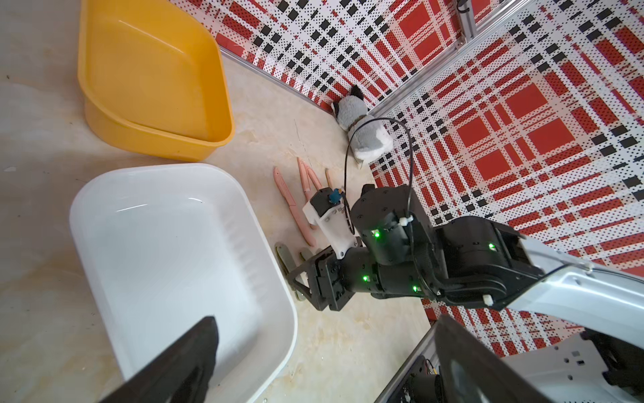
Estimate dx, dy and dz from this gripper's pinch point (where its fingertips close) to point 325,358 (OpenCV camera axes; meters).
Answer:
(0.001, 0.196, 0.278)

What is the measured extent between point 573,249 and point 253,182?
78.1 centimetres

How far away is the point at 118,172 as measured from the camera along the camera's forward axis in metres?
0.21

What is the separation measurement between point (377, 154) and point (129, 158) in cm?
62.0

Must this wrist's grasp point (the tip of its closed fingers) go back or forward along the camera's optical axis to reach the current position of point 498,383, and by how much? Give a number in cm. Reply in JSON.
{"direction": "back", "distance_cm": 3.4}

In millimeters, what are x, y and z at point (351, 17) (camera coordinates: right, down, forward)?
(68, -438, 582)

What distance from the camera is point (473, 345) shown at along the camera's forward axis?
0.245ft

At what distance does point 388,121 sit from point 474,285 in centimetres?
79.2

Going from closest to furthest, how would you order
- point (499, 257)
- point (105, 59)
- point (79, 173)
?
point (499, 257) < point (79, 173) < point (105, 59)

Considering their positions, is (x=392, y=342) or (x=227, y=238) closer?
(x=227, y=238)

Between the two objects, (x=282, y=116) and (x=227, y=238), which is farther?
(x=282, y=116)

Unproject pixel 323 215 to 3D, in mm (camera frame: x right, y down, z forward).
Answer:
(-2, 22, 319)

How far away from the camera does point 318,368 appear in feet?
1.17

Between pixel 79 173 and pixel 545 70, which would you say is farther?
pixel 545 70

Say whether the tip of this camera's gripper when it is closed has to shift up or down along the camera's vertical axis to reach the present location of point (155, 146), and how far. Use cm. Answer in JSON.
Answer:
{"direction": "up", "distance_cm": 11.2}

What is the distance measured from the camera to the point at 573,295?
0.21m

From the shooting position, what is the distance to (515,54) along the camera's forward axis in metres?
0.66

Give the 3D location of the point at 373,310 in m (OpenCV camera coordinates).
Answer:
(0.111, 0.239, 0.518)

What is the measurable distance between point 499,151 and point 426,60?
0.37m

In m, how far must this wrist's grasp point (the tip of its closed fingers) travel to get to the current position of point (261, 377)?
0.21

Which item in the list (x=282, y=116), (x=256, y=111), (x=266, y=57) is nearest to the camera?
(x=256, y=111)

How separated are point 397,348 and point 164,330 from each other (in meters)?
0.48

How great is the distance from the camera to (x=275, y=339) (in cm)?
29.0

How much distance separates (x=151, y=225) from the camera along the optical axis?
0.885 feet

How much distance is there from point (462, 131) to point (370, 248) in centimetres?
68.7

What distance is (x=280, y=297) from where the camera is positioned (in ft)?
0.98

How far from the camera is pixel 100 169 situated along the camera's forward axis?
0.26 m
